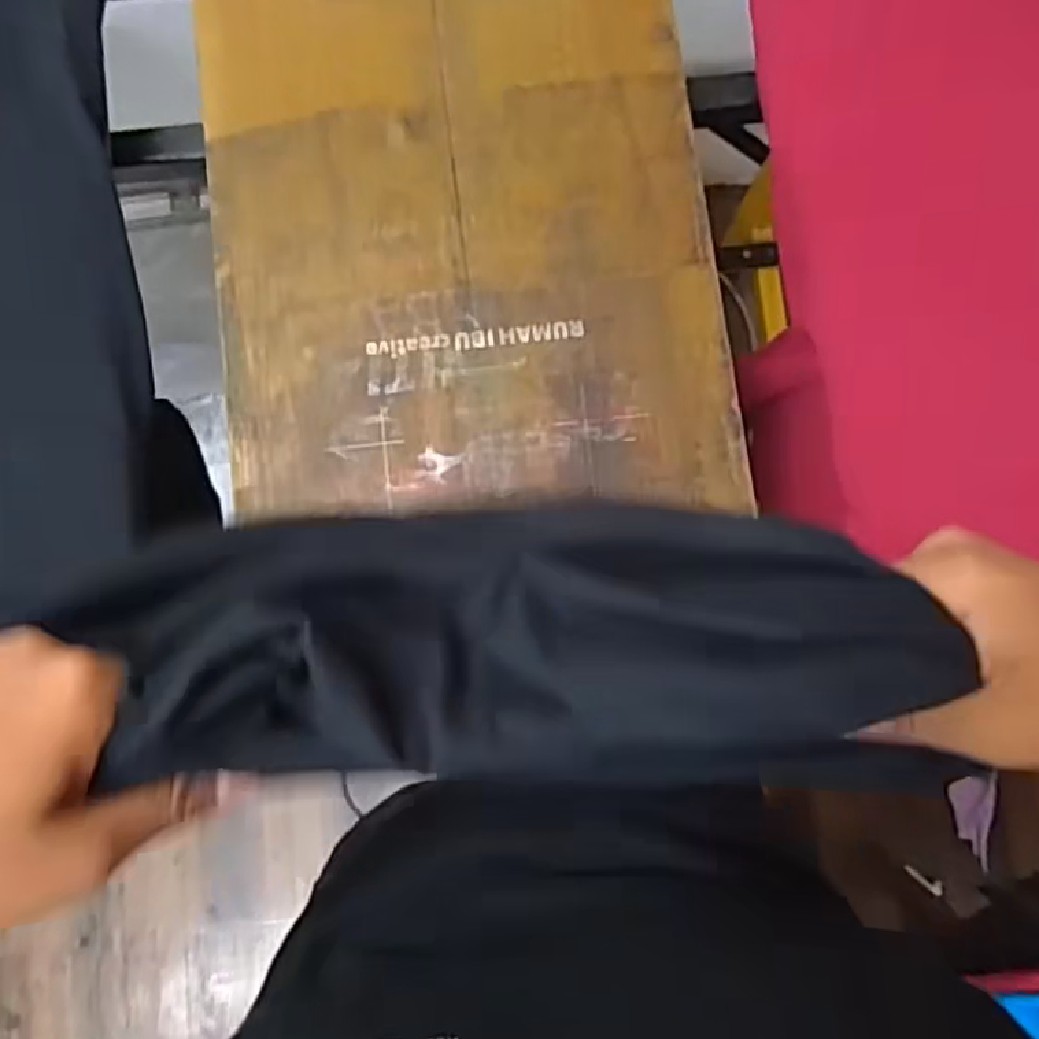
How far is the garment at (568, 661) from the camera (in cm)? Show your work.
Opposite edges: (58, 638), (965, 632)
True size: about 32.8 cm
Size in pixels = sqrt((965 - 58)^2 + (638 - 632)^2) = 907 px
Focal length: about 850 px
Depth = focal length * true size / size in pixels = 850 * 32.8 / 907 = 30.7 cm
